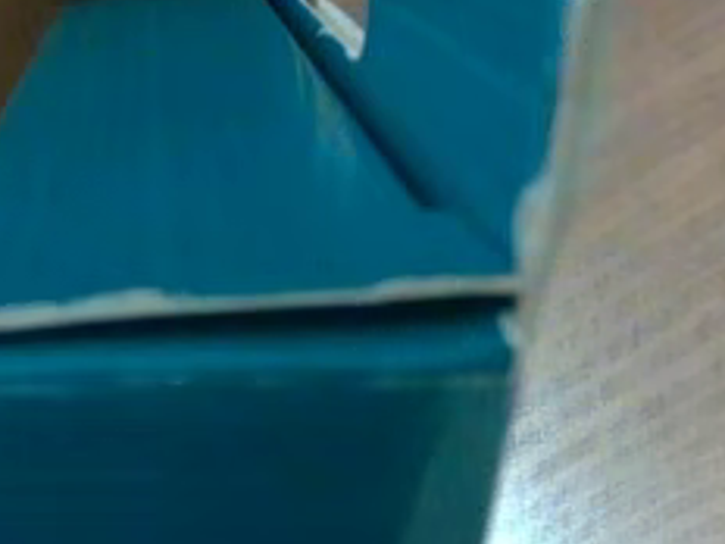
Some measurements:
Distance from pixel [639, 433] to pixel [623, 142]? Measure in inches.
=> About 1.4 inches.
Distance from pixel [523, 433] to pixel [617, 182]? Measure in inches.
=> About 1.2 inches.
Distance from pixel [607, 236] to pixel [595, 148]? Measure in inches.
=> About 0.4 inches.
